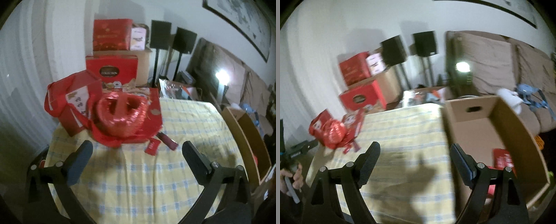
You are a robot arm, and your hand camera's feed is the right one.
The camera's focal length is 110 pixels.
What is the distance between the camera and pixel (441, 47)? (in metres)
0.893
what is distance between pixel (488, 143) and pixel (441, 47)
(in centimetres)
97.7
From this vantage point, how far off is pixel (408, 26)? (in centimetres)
77.4
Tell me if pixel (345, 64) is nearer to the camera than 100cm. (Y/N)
Y
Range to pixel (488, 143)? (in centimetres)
29.9
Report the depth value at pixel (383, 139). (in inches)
13.0
